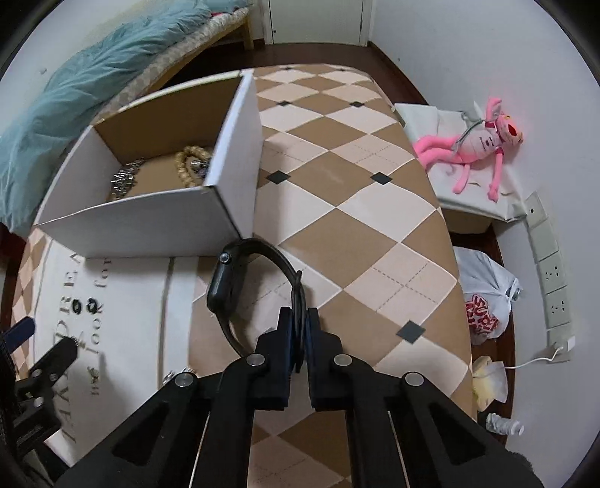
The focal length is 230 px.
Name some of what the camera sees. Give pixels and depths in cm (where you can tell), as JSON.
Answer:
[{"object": "chain", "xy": [124, 180]}, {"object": "smartwatch", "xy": [240, 285], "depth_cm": 13.9}, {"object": "bead bracelet", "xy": [188, 165]}, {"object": "cardboard box", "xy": [158, 222], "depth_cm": 10.5}]

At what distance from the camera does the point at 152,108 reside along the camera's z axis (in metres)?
0.142

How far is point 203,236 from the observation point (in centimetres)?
12.3

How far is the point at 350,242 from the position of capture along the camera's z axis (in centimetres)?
15.1

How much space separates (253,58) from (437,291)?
196.5 centimetres

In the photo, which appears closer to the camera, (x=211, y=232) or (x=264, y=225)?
(x=211, y=232)

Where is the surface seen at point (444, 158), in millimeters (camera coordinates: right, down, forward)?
(403, -266, 506)

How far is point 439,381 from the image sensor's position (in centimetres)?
10.5

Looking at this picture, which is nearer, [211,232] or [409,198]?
[211,232]

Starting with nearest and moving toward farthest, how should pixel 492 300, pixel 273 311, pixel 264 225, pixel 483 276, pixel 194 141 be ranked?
pixel 273 311 → pixel 264 225 → pixel 194 141 → pixel 492 300 → pixel 483 276

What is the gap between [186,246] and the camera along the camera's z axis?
0.136m

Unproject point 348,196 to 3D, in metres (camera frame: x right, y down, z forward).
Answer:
(0.037, -0.044, 0.166)

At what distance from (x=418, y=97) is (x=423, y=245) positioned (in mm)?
1270

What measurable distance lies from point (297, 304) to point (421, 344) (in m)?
0.080

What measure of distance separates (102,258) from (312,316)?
0.191 meters

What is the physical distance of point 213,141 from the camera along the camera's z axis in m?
0.188

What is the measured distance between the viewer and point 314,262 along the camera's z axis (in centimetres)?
14.6

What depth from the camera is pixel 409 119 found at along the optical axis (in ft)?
1.876
